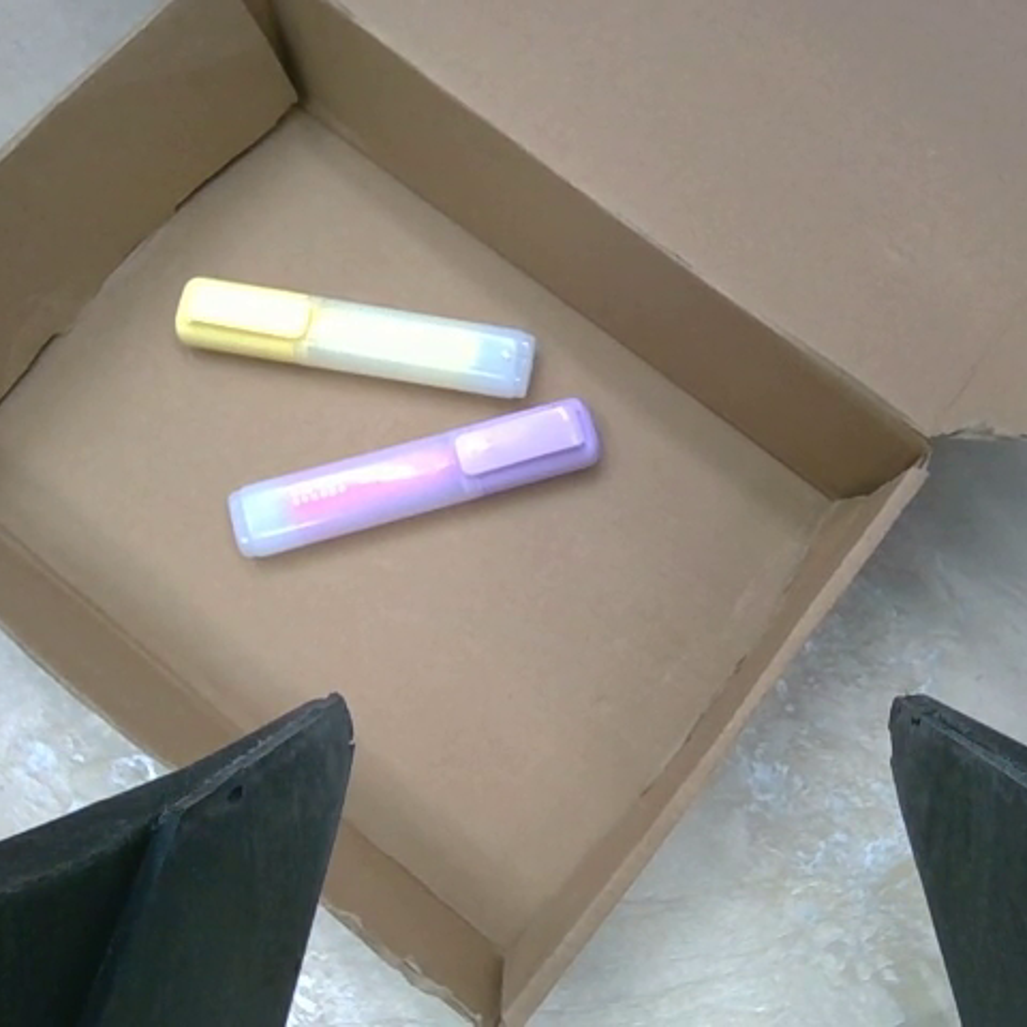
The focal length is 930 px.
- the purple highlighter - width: 2.3 centimetres
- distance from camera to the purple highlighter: 29.5 centimetres
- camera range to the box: 28.3 centimetres
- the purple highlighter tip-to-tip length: 11.6 centimetres
